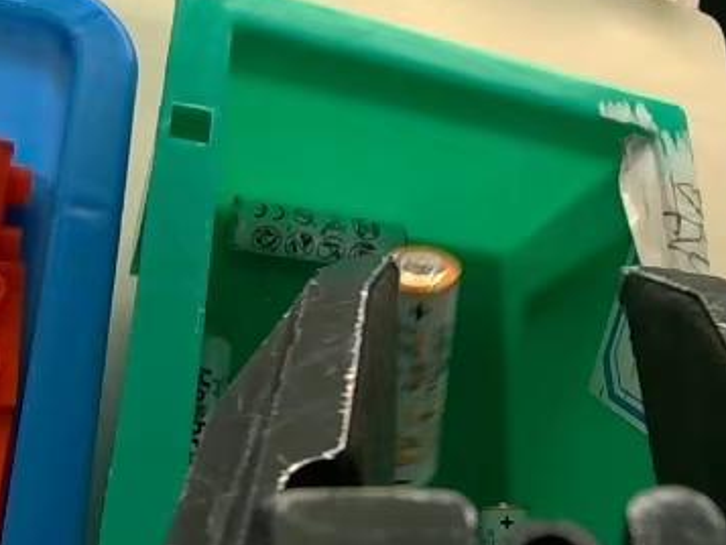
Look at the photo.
the spot at (x=438, y=265) depth: 19.9 cm.
the spot at (x=590, y=255) camera distance: 21.7 cm.
measured depth of the spot at (x=121, y=198): 16.9 cm.
